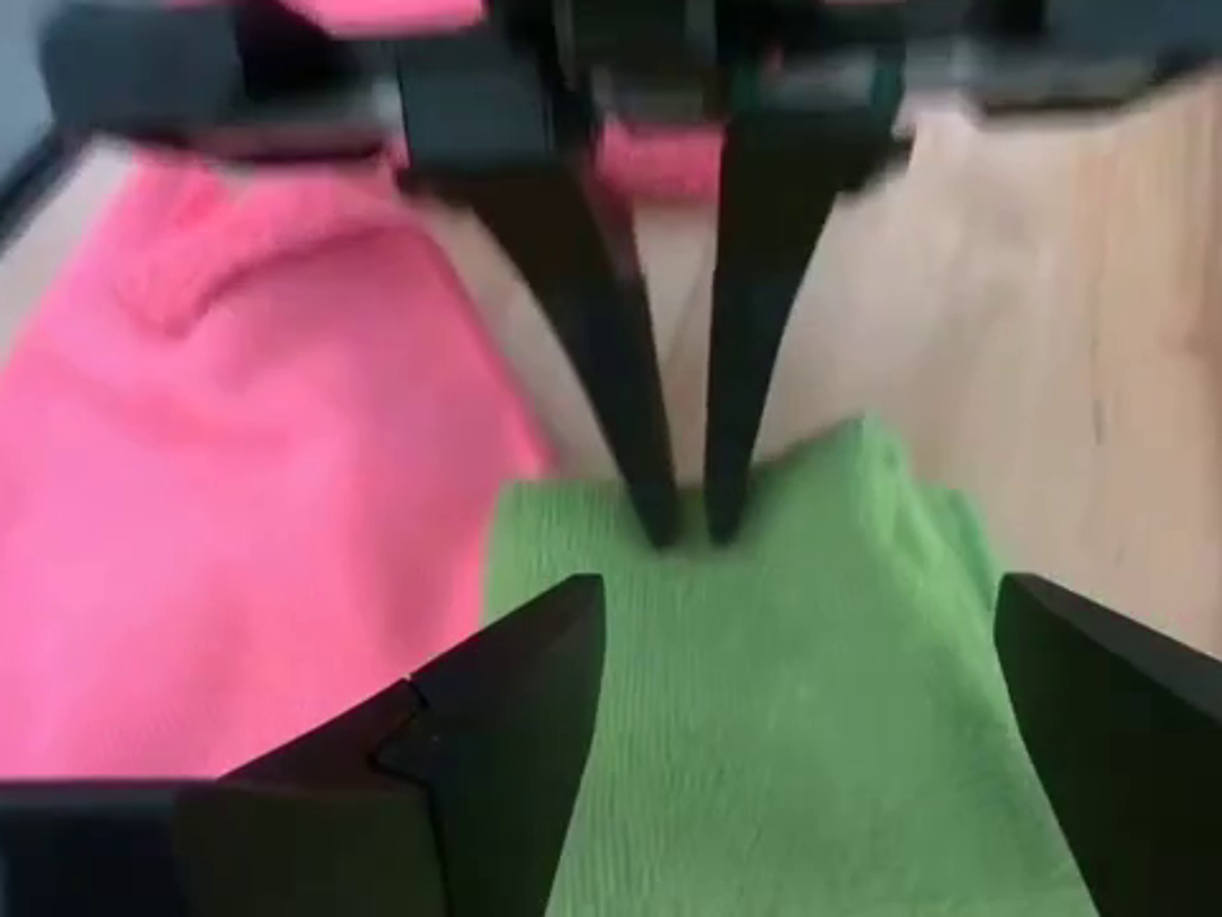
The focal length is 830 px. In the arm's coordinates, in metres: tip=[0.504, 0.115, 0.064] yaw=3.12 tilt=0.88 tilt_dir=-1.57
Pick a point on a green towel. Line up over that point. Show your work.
Green towel: pixel (813, 780)
Where the gripper would land: (799, 700)
Gap right in the picture ≈ 0.002 m
Gap up in the picture ≈ -0.014 m
Picture right, in the arm's axes = (cos(yaw), sin(yaw)) = (cos(3.12), sin(3.12)) = (-1.000, 0.022)
Picture up, in the arm's axes = (-sin(yaw), cos(yaw)) = (-0.022, -1.000)
Move = gap right × picture right + gap up × picture up = 0.002 × (-1.000, 0.022) + (-0.014) × (-0.022, -1.000) = (-0.002, 0.014) m
Goal = tip + move = (0.504, 0.115) + (-0.002, 0.014) = (0.502, 0.129) m
Distance to move = √((-0.002)² + 0.014²) = 0.014 m
Lined up before moving (within 0.02 m)? 0.014 < 0.02, so yes
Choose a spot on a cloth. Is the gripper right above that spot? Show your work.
Cloth: pixel (243, 447)
Where the gripper would land: (799, 700)
Gap right in the picture ≈ -0.126 m
Gap up in the picture ≈ 0.059 m
Picture right, in the arm's axes = (cos(yaw), sin(yaw)) = (cos(3.12), sin(3.12)) = (-1.000, 0.022)
Picture up, in the arm's axes = (-sin(yaw), cos(yaw)) = (-0.022, -1.000)
Move = gap right × picture right + gap up × picture up = -0.126 × (-1.000, 0.022) + 0.059 × (-0.022, -1.000) = (0.125, -0.062) m
Goal = tip + move = (0.504, 0.115) + (0.125, -0.062) = (0.629, 0.053) m
Distance to move = √(0.125² + (-0.062)²) = 0.140 m
Lined up (within 0.02 m)? 0.140 ≥ 0.02, so no
